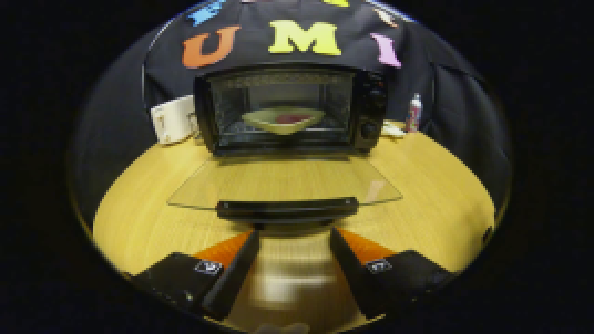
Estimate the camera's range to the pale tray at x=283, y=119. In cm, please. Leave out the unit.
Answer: 28.2
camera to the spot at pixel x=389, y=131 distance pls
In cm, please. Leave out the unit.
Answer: 36.7
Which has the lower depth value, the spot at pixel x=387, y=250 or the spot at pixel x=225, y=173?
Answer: spot at pixel x=387, y=250
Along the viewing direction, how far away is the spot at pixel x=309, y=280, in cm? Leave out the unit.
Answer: 9.8
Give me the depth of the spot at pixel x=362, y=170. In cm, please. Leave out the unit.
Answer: 23.5
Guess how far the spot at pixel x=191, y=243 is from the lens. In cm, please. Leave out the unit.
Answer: 11.9
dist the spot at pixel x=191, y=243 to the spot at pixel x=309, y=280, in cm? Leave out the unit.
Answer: 13.4
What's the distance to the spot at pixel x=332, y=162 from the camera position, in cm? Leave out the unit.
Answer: 25.6
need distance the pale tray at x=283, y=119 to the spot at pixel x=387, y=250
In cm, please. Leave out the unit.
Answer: 28.9
